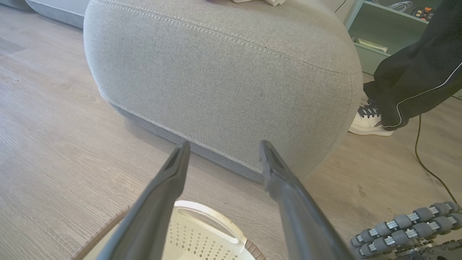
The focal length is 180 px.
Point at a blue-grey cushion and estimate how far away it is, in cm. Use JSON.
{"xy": [236, 73], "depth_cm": 26.2}
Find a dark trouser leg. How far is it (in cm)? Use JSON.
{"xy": [417, 76], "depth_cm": 55.2}
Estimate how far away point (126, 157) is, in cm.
44.6
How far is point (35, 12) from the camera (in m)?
1.001
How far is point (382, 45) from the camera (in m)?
1.263
